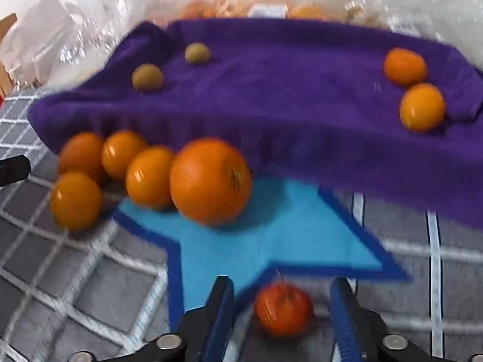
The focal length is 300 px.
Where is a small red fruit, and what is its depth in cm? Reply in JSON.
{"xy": [282, 307], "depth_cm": 10.7}
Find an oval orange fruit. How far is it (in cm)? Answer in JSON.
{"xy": [209, 172], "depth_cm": 13.0}
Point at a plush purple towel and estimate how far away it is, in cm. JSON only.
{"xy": [301, 95], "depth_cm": 22.4}
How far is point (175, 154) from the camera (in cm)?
17.4
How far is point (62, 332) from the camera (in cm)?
10.6
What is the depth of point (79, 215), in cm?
13.9
